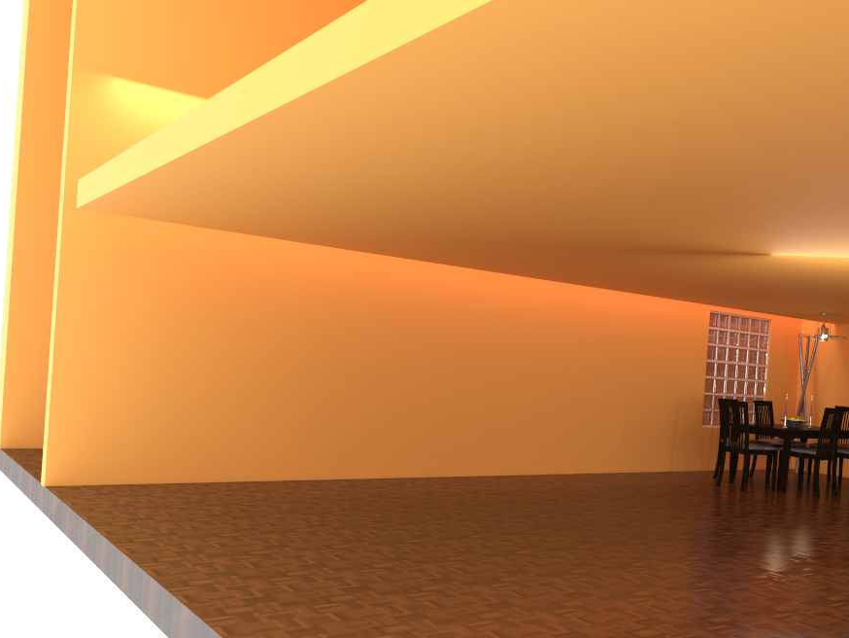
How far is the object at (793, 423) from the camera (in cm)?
834.7
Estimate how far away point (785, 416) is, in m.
8.103
